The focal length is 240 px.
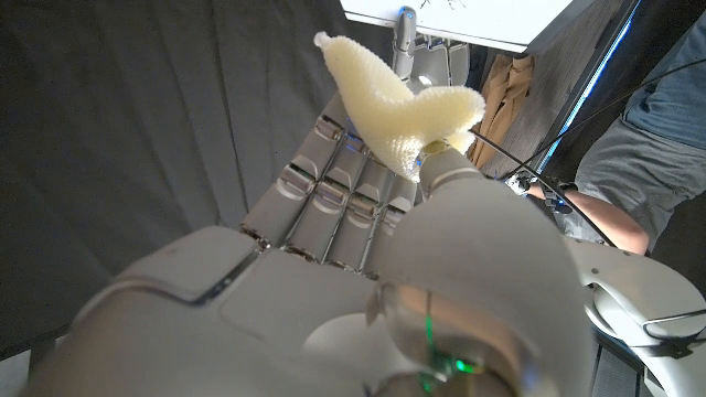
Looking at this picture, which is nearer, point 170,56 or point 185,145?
point 170,56

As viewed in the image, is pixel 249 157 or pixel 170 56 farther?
pixel 249 157

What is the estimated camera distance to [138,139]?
53.7 cm

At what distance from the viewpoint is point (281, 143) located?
753 millimetres

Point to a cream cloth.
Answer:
[398, 94]

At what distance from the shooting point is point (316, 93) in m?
0.738

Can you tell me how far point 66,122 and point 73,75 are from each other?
0.277 feet

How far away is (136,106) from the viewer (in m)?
0.507

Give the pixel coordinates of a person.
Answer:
(651, 143)

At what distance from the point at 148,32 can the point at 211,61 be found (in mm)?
108

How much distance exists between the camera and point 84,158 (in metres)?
0.500

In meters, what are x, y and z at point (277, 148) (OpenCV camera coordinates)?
(-0.246, -0.167, 0.752)

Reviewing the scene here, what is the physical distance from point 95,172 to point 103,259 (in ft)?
0.734

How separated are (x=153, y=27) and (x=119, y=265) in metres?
0.544

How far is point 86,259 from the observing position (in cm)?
59.1

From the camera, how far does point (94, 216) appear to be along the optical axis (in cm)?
55.8

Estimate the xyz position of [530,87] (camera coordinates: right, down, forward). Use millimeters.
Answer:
(1119, -717, 1591)

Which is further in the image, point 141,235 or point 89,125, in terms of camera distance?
point 141,235

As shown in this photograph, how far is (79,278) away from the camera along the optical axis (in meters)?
0.601
